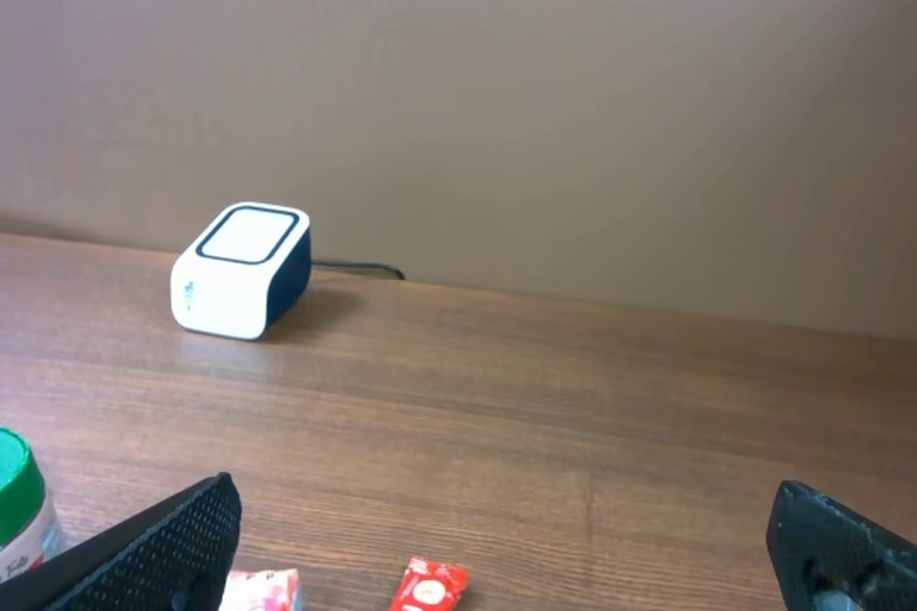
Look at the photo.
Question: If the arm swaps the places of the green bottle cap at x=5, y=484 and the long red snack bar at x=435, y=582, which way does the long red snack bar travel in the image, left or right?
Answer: Left.

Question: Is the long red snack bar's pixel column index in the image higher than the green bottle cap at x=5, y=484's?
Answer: Yes.

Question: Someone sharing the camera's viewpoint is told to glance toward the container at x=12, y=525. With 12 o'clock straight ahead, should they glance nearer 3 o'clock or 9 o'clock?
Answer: 9 o'clock.

